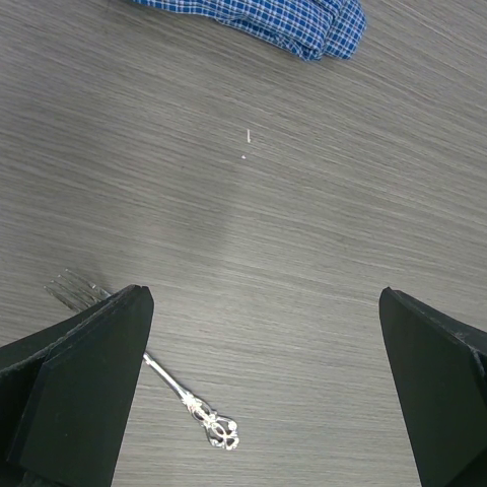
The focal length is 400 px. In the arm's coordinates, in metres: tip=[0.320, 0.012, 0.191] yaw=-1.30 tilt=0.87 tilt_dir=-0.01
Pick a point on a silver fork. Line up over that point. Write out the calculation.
Silver fork: pixel (77, 293)
Spot straight below the gripper: (197, 258)
Offset right in the picture ≈ -0.086 m
Offset up in the picture ≈ -0.024 m
Picture right, in the arm's axes = (cos(yaw), sin(yaw)) = (cos(-1.30), sin(-1.30)) = (0.267, -0.964)
Picture up, in the arm's axes = (-sin(yaw), cos(yaw)) = (0.964, 0.267)
Move = offset right × picture right + offset up × picture up = -0.086 × (0.267, -0.964) + (-0.024) × (0.964, 0.267) = (-0.046, 0.076) m
Target = tip + move = (0.320, 0.012) + (-0.046, 0.076) = (0.274, 0.088) m
Distance to move = √((-0.046)² + 0.076²) = 0.089 m
Lined up already (within 0.02 m)? 0.089 ≥ 0.02, so no
